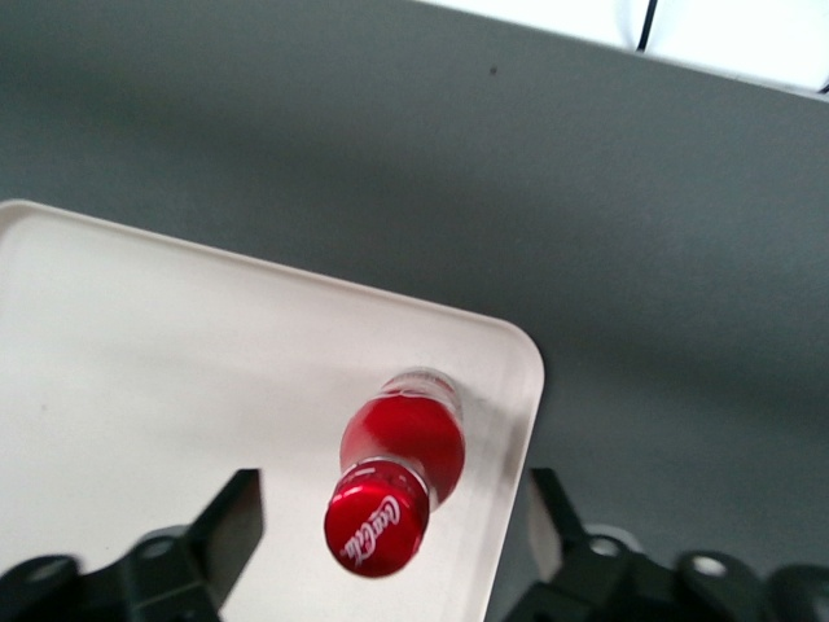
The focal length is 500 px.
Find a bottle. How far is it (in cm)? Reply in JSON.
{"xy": [384, 495], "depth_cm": 14.6}
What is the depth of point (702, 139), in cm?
31.6
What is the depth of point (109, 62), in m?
0.328
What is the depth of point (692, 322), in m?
0.313
